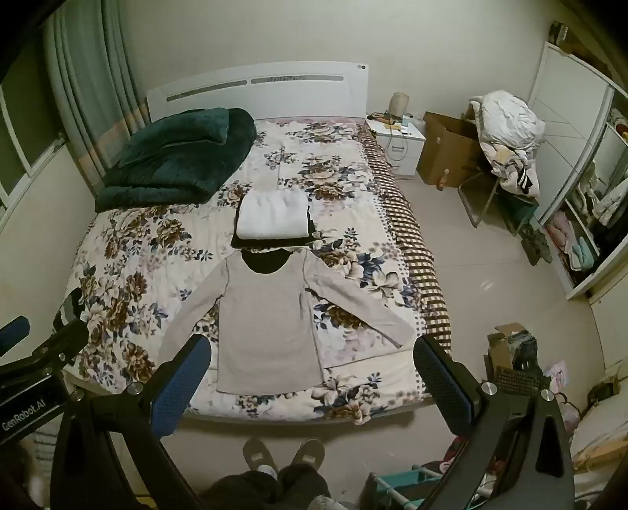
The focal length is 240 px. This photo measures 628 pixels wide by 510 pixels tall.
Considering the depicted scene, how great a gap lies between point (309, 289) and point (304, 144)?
992mm

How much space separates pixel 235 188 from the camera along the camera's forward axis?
109.8cm

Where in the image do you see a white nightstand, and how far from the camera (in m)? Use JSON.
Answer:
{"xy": [397, 141], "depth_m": 1.583}

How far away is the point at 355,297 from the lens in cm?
77.3

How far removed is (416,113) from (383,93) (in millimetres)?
372

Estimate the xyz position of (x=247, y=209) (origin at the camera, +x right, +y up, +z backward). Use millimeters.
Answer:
(-244, 214, -873)

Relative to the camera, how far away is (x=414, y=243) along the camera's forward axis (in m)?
0.911

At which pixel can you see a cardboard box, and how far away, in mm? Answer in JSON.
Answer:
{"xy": [448, 153], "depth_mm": 1607}

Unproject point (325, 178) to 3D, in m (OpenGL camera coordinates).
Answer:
(0.070, 0.433, -1.137)

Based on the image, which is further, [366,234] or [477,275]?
[477,275]

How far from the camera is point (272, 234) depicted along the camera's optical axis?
852mm

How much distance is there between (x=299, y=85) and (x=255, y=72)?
36.0 centimetres

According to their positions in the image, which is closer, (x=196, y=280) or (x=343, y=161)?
(x=196, y=280)

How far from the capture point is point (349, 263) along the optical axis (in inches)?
33.47

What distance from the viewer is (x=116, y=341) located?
0.650m

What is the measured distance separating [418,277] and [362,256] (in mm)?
225

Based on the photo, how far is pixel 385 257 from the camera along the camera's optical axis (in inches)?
34.01

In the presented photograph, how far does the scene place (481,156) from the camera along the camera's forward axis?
1.544 m

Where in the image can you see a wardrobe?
(581, 196)

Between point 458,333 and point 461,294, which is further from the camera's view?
point 461,294
